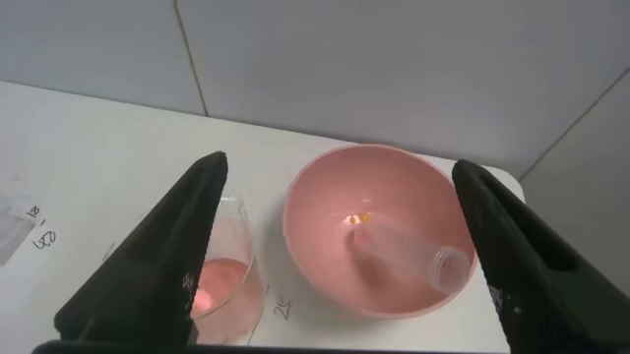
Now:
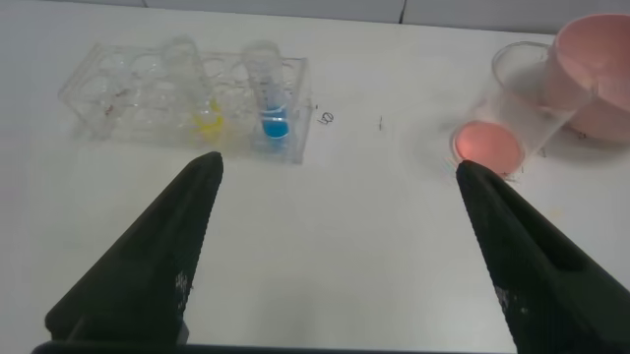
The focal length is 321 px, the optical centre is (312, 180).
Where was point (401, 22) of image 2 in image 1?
[207, 114]
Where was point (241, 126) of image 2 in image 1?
out of view
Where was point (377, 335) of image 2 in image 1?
out of view
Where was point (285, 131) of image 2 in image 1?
out of view
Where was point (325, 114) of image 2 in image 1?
[47, 234]
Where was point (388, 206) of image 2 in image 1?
out of view
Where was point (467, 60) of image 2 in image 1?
[258, 167]
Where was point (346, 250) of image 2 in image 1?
out of view
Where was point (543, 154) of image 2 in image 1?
[285, 313]
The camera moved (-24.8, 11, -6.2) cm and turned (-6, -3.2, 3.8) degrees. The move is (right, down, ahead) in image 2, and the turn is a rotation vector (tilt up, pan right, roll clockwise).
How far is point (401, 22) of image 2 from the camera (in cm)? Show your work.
Same point in image 1: (207, 114)
Lens distortion: small
Without the rotation = (207, 114) rotated by (6, 3.2, -3.8) degrees = (219, 86)
Parallax in x = 219 - 401 = -182 px
Pixels from centre = 219 - 312 = -93 px
Depth = (focal length · move right - pixels from centre · move ahead) / parallax = (321 · (-24.8) - (-93) · (-6.2)) / (-182) = (-7960.8 - 576.6) / (-182) = -8537.4 / (-182) = 46.9 cm
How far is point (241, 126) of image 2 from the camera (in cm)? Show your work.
Same point in image 1: out of view, so can't triangulate
Depth by eye ≈ 35.3 cm
